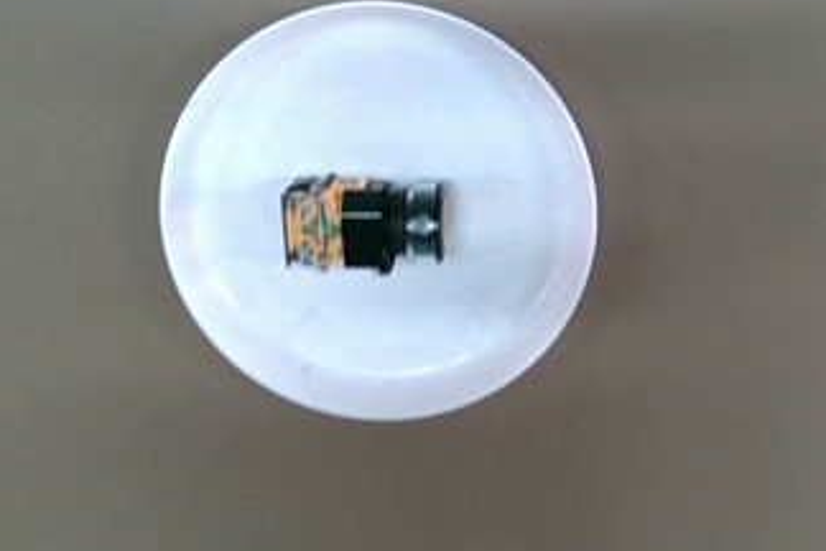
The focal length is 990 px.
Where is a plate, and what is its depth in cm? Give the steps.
Location: (358, 90)
Edges: (161, 210), (595, 210)
Span in pixels = 595 - 161 = 434 px
Physical span ≈ 18.3 cm
Depth = focal length * physical span / span in pixels = 990 * 18.3 / 434 = 41.7 cm
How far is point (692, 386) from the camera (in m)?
0.46
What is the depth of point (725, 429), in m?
0.47
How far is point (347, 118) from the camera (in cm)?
42.1
